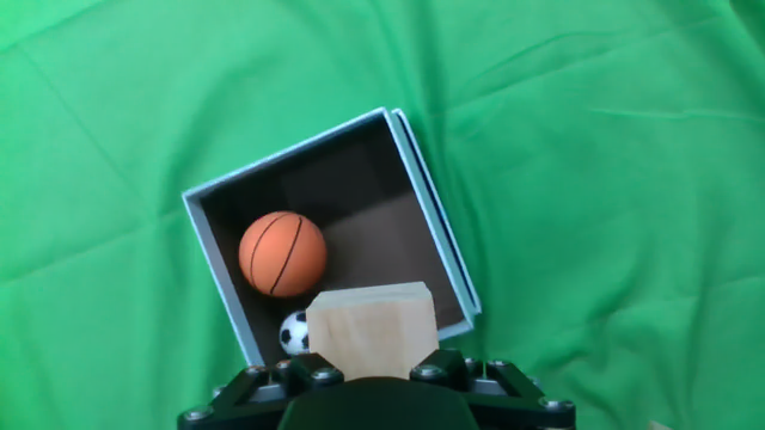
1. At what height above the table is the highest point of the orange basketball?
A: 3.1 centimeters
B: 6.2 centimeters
B
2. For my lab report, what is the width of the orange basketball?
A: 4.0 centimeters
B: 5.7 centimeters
B
